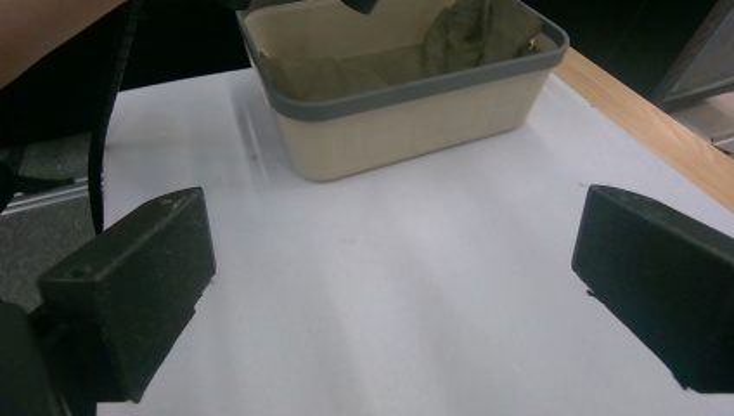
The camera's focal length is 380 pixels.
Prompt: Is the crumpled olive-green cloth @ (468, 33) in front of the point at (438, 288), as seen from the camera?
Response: no

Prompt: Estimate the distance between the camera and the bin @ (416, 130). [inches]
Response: 12.7 inches

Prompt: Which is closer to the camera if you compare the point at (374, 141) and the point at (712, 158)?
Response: the point at (374, 141)

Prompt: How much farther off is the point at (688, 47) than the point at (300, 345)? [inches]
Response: 37.5 inches

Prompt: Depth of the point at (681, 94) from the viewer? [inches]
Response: 55.0 inches

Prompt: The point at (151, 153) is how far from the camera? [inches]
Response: 14.0 inches

